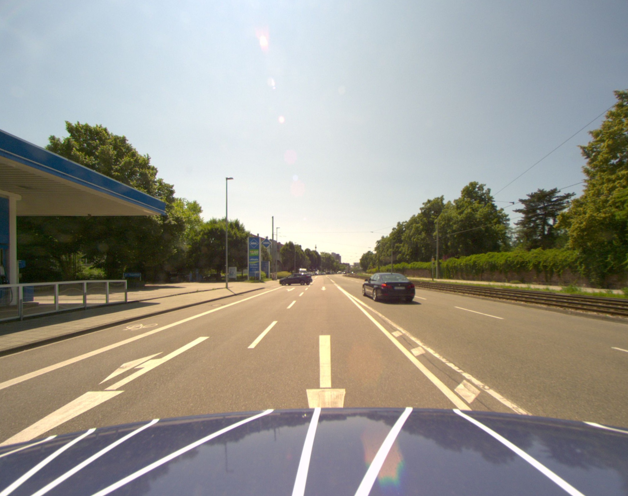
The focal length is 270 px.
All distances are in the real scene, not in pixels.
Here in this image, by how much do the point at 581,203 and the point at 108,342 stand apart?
108 feet

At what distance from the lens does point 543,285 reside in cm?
2238

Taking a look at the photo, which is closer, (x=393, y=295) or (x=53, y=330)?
(x=53, y=330)

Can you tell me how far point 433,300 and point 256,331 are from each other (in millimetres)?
9672

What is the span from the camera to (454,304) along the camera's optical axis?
11.8m

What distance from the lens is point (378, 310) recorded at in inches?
406

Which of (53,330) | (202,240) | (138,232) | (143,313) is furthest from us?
(202,240)

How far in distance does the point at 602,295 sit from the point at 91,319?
2410 cm

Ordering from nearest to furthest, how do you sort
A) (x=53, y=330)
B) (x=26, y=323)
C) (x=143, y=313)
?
(x=53, y=330) < (x=26, y=323) < (x=143, y=313)

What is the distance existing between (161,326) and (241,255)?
38.0 m

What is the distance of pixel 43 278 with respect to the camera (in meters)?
22.7

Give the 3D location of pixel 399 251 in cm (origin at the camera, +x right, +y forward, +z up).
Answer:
(2480, 7766, -136)

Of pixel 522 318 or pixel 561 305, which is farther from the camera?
pixel 561 305

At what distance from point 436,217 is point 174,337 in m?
57.4

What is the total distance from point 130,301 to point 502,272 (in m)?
35.3

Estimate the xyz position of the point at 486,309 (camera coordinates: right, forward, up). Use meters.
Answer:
(6.79, 10.32, -2.45)

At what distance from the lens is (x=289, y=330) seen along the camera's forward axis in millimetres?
7570

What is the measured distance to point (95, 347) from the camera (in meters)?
6.32

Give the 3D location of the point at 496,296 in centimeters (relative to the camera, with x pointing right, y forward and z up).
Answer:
(1054, 1524, -282)

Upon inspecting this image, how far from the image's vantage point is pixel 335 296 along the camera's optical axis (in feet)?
53.2

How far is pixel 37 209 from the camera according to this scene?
1379 cm

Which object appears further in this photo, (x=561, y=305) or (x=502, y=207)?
(x=502, y=207)

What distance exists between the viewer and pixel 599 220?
19661 mm
